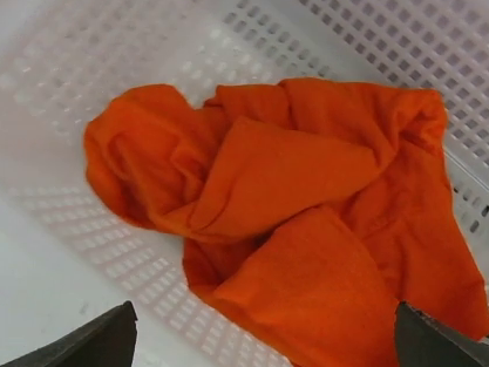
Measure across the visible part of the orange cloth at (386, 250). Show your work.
Physical size ≈ 23.8 cm
Edge pixels: (204, 104), (488, 331)
Apparent size = √((488 - 204)² + (331 - 104)²) = 364 px
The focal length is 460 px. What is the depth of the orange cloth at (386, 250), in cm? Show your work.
Distance from the camera = focal length × physical size / apparent size = 460 × 23.8 / 364 = 30.1 cm
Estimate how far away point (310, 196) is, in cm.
28.2
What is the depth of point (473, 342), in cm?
10.9
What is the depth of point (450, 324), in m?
0.316
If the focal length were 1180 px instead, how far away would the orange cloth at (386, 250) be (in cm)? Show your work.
Distance from the camera = focal length × physical size / apparent size = 1180 × 23.8 / 364 = 77.2 cm
